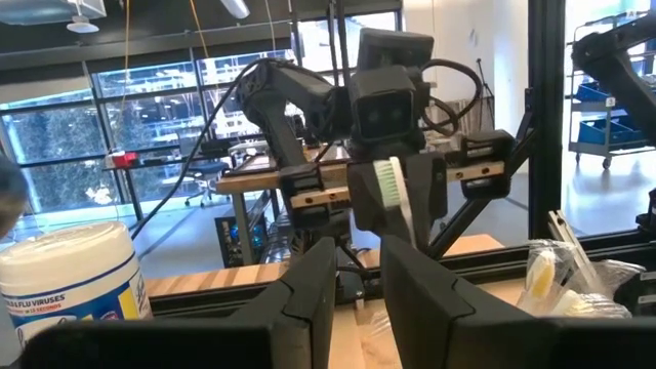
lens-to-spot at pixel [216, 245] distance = 3.07 m
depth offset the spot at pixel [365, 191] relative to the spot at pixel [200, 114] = -3.92 m
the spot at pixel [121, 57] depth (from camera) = 3.99 m
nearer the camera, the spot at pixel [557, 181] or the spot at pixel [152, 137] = The spot at pixel [557, 181]
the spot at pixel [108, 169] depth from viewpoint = 3.93 m
